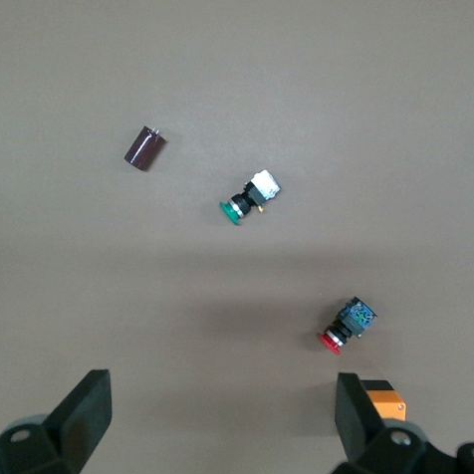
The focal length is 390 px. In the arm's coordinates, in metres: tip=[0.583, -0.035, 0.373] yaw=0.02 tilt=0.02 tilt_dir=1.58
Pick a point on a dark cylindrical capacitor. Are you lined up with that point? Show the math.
Dark cylindrical capacitor: pixel (148, 143)
Where the gripper would land: (242, 258)
Error right in the image ≈ -0.116 m
Error up in the image ≈ 0.154 m
Image right, in the arm's axes = (cos(yaw), sin(yaw)) = (cos(0.02), sin(0.02)) = (1.000, 0.020)
Image up, in the arm's axes = (-sin(yaw), cos(yaw)) = (-0.020, 1.000)
Move = error right × image right + error up × image up = -0.116 × (1.000, 0.020) + 0.154 × (-0.020, 1.000) = (-0.119, 0.152) m
Target = tip + move = (0.583, -0.035) + (-0.119, 0.152) = (0.464, 0.117) m
Distance to move = √((-0.119)² + 0.152²) = 0.193 m
Lined up (within 0.02 m)? 0.193 ≥ 0.02, so no
